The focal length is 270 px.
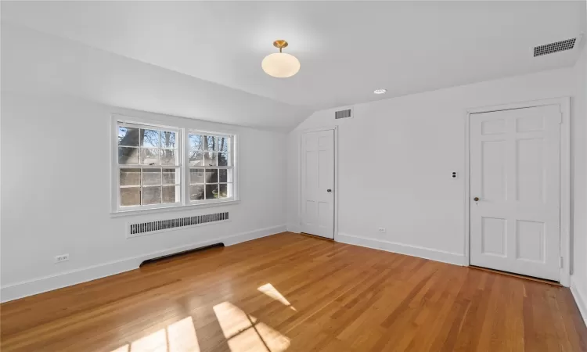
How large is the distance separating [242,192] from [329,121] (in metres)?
2.29

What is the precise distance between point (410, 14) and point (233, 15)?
1.39 meters

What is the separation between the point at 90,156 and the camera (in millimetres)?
3496

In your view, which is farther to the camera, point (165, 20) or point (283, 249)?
point (283, 249)

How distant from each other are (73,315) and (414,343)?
3136 mm

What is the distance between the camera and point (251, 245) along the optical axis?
512 cm

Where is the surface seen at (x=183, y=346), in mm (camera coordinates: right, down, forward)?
(-867, 1348, 2109)

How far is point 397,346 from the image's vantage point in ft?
6.97

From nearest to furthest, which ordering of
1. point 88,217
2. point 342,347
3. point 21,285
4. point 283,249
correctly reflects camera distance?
1. point 342,347
2. point 21,285
3. point 88,217
4. point 283,249

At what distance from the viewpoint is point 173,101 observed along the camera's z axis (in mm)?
3908

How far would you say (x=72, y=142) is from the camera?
3342mm

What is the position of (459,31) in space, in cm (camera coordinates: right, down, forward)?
(148, -128, 238)

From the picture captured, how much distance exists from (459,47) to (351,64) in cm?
108

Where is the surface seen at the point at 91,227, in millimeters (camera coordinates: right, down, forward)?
(-2645, 673, 3512)

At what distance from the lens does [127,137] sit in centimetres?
393

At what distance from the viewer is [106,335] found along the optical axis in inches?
89.1

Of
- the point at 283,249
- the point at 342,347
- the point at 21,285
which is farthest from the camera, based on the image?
the point at 283,249

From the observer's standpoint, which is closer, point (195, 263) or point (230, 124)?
point (195, 263)

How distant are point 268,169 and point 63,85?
12.0ft

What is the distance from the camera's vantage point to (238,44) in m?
2.57

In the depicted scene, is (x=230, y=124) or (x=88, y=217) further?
(x=230, y=124)

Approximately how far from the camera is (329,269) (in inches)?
151

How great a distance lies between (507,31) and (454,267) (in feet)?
9.91
